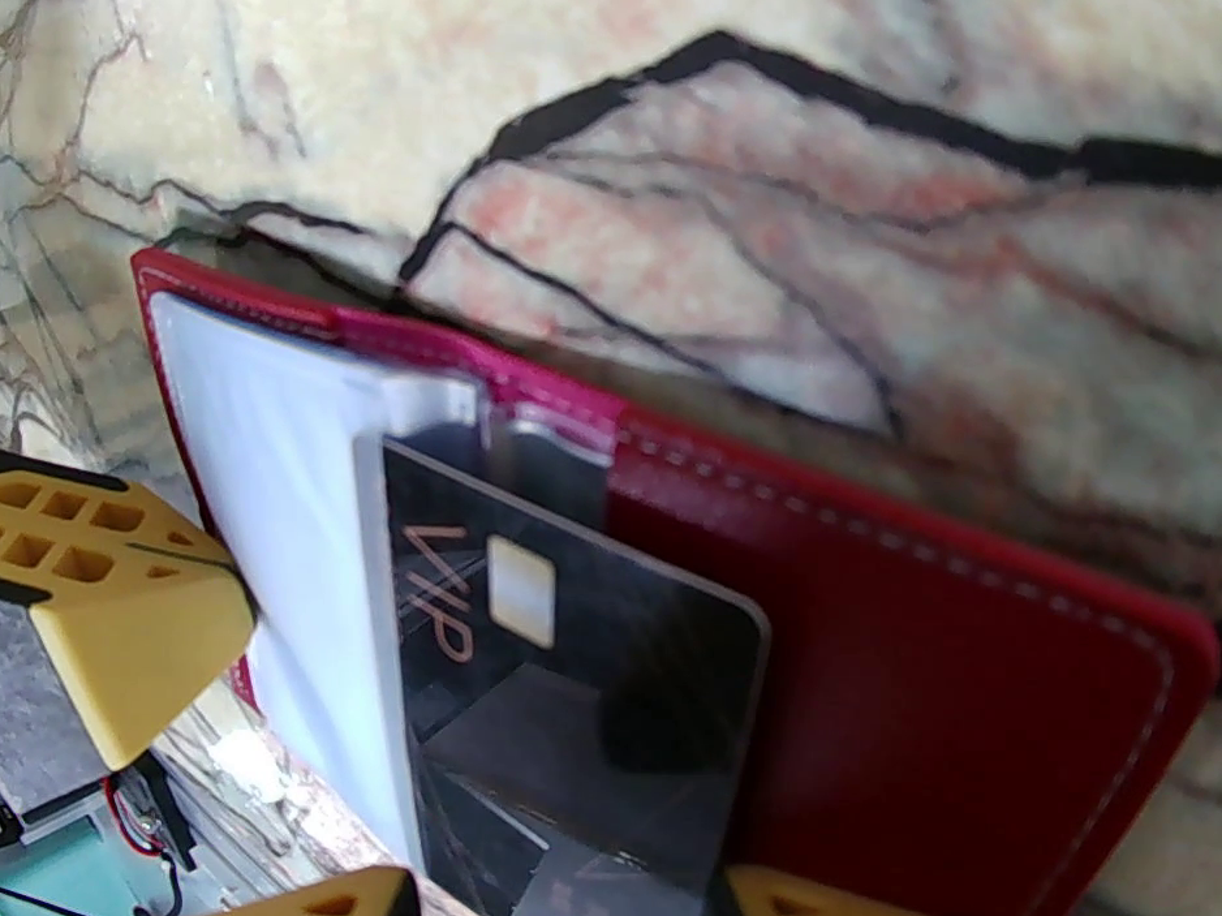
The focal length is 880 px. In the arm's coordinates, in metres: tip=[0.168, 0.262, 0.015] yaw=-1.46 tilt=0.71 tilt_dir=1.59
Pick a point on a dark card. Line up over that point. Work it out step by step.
Dark card: pixel (579, 680)
Going straight down, the gripper lands at: (617, 812)
Error right in the image ≈ -0.006 m
Error up in the image ≈ 0.018 m
Image right, in the arm's axes = (cos(yaw), sin(yaw)) = (cos(-1.46), sin(-1.46)) = (0.111, -0.994)
Image up, in the arm's axes = (-sin(yaw), cos(yaw)) = (0.994, 0.111)
Move = error right · image right + error up · image up = -0.006 · (0.111, -0.994) + 0.018 · (0.994, 0.111) = (0.017, 0.008) m
Goal = tip + move = (0.168, 0.262) + (0.017, 0.008) = (0.185, 0.270) m
Length of the move = √(0.017² + 0.008²) = 0.019 m
Lined up before the move (within 0.02 m)? 0.019 < 0.02, so yes
